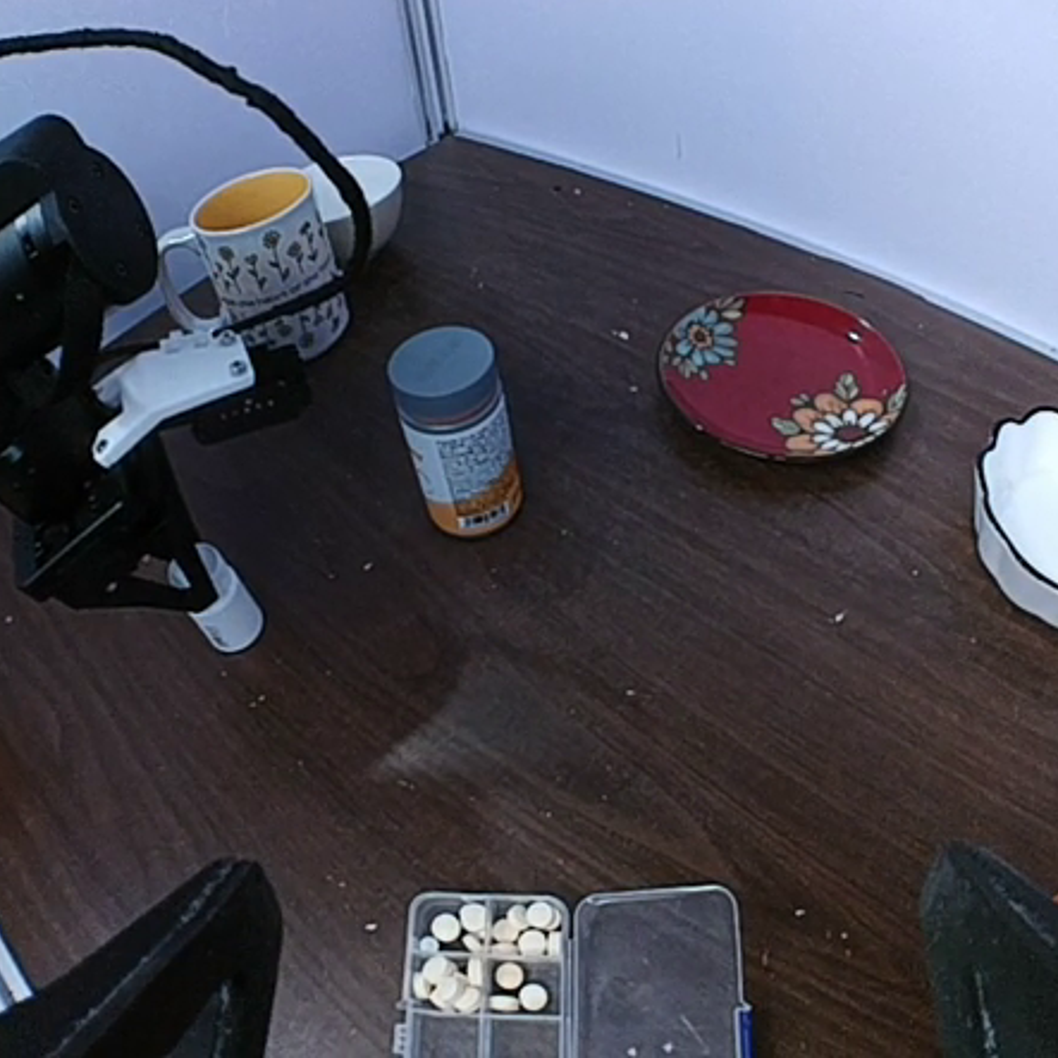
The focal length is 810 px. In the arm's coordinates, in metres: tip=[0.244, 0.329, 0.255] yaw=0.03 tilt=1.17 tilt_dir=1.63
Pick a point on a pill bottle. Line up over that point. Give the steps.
Pill bottle: at (450, 402)
Going straight down, the gripper lands at: (638, 1039)
Gap right in the image ≈ -0.073 m
Gap up in the image ≈ 0.253 m
Image right, in the arm's axes = (cos(yaw), sin(yaw)) = (cos(0.03), sin(0.03)) = (1.000, 0.030)
Image up, in the arm's axes = (-sin(yaw), cos(yaw)) = (-0.030, 1.000)
Move = gap right × image right + gap up × image up = -0.073 × (1.000, 0.030) + 0.253 × (-0.030, 1.000) = (-0.081, 0.251) m
New position = tip + move = (0.244, 0.329) + (-0.081, 0.251) = (0.163, 0.580) m
Length of the move = √((-0.081)² + 0.251²) = 0.264 m
Lined up before moving (within 0.02 m)? 0.264 ≥ 0.02, so no
